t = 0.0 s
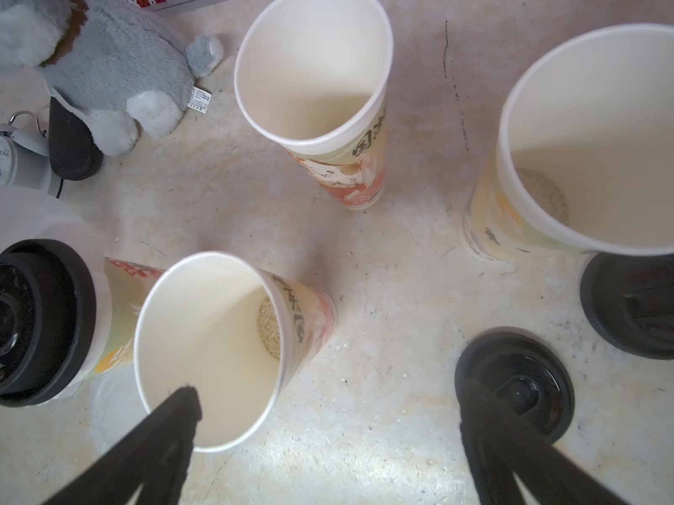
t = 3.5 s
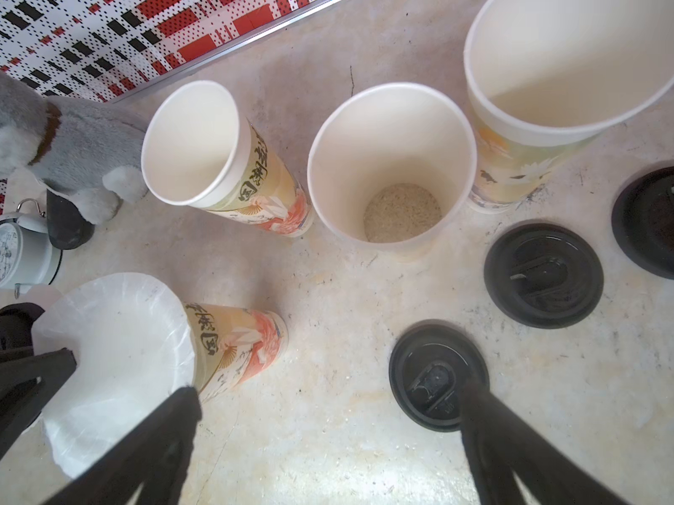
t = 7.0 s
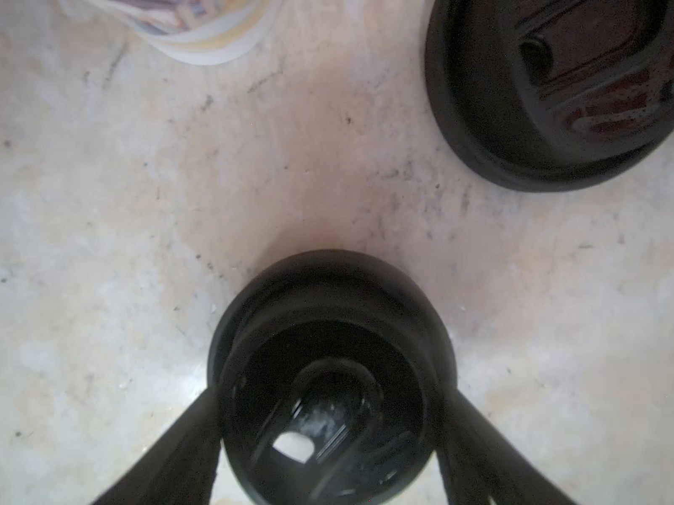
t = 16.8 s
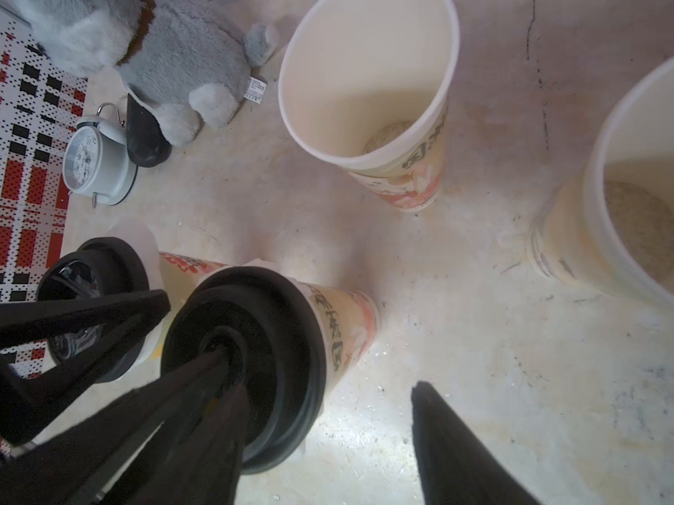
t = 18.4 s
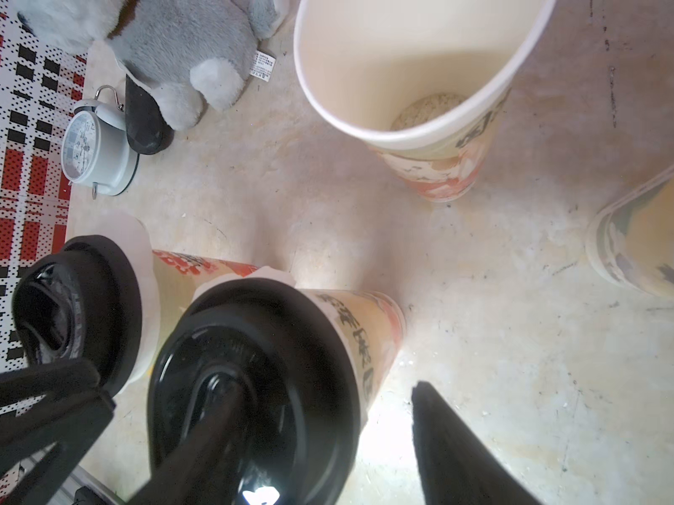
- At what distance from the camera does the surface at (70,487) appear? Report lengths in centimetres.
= 43.7
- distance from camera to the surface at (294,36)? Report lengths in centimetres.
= 11.6
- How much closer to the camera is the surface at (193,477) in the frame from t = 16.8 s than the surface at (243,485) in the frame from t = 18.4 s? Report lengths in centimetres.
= 3.0
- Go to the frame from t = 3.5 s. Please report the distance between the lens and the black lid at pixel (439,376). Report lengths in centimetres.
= 26.9
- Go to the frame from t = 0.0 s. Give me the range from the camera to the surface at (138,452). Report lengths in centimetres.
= 6.7
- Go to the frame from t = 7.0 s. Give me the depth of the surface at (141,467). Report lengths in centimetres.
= 6.2
